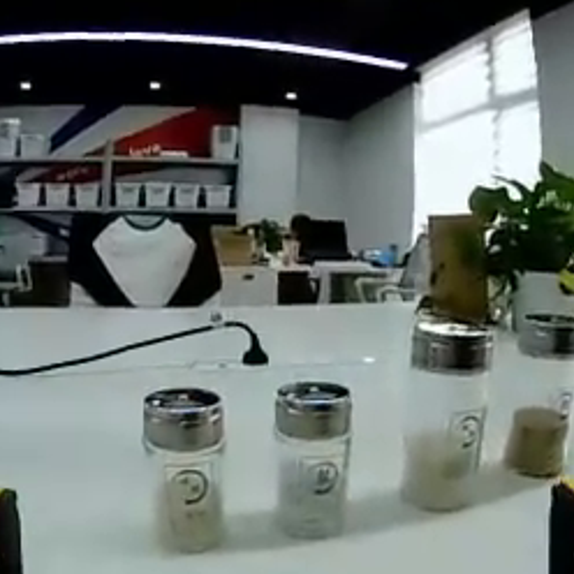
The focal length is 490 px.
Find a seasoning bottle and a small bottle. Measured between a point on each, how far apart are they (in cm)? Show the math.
Seasoning bottle: at (184, 417), depth: about 23.4 cm
Small bottle: at (311, 410), depth: about 25.6 cm
Gap across the image: about 6.5 cm
Depth gap = 25.6 - 23.4 = 2.2 cm
Distance = sqrt(gap across the image^2 + depth gap^2) = sqrt(6.5^2 + 2.2^2) = 6.9 cm
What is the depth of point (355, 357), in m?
0.725
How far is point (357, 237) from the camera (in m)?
5.648
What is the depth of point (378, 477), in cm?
33.9
